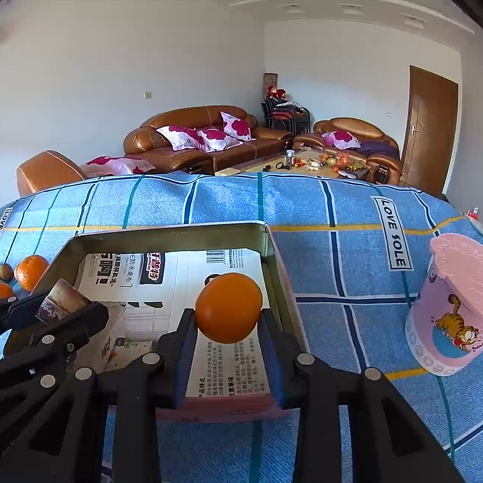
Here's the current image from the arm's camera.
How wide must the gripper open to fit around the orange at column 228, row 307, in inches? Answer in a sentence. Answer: The real-world width of the orange at column 228, row 307 is close to 1.3 in.
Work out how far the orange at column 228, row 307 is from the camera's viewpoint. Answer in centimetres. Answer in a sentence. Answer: The distance between the lens and the orange at column 228, row 307 is 10.8 cm.
